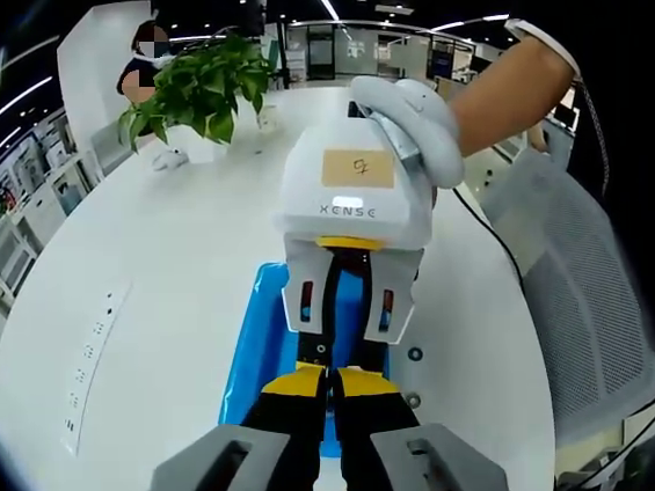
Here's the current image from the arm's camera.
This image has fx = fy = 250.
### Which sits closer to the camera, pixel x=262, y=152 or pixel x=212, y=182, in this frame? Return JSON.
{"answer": "pixel x=212, y=182"}

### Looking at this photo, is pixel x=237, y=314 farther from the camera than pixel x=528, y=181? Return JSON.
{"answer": false}

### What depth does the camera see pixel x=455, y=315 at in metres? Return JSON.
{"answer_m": 0.245}

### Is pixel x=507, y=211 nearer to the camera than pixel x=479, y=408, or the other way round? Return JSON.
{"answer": "pixel x=479, y=408"}

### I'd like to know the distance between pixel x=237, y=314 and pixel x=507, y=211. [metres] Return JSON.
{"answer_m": 0.461}

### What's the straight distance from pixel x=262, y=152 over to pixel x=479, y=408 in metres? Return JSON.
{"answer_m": 0.649}

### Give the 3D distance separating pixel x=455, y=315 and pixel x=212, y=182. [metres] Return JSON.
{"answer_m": 0.505}

